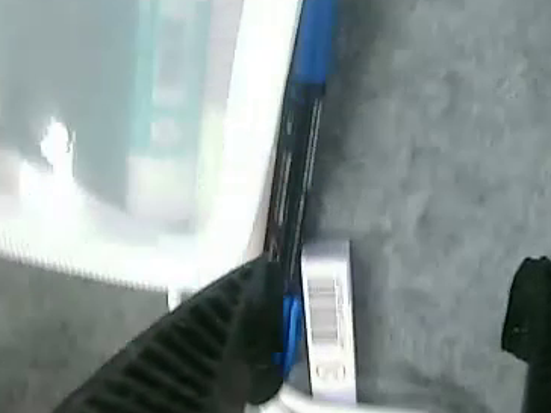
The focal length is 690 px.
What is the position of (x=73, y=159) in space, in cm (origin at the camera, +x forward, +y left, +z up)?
(21.7, 6.2, 1.4)

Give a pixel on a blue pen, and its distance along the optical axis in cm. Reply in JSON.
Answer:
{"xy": [312, 59], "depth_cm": 19.3}

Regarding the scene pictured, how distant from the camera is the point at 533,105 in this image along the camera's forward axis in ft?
0.633

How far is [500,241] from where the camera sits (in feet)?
0.698

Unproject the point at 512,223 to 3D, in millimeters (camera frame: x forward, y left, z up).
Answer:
(210, -74, -5)

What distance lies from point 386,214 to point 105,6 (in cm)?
10.3

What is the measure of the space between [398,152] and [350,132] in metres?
0.016

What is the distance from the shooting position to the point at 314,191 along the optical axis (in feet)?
0.699

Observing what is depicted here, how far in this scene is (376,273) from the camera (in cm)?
22.3

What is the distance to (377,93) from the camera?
0.648 ft

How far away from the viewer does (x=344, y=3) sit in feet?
0.617

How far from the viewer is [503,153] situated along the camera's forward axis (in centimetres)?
20.0

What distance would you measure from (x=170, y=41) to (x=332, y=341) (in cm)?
10.9

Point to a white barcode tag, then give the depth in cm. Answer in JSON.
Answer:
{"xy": [330, 322], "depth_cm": 22.7}

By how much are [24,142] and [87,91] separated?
2.7 cm

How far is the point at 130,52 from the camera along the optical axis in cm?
20.0
